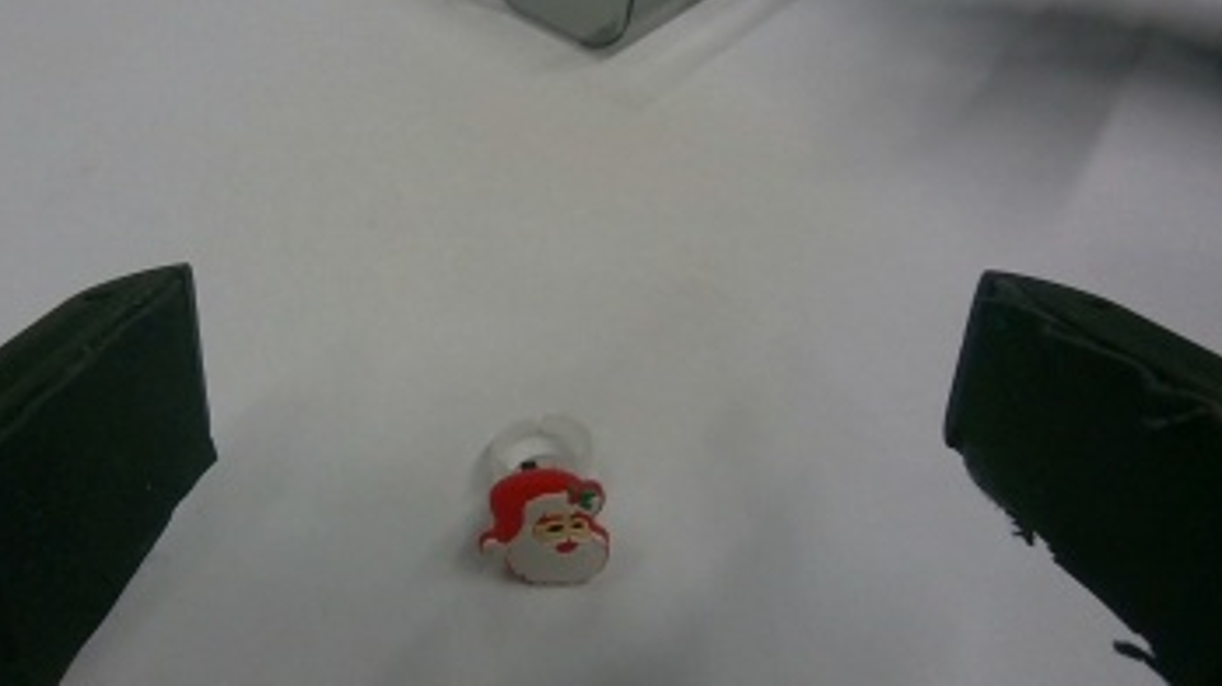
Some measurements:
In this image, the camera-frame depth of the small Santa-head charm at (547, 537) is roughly 13.2cm.
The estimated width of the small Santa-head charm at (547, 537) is 2.0cm.
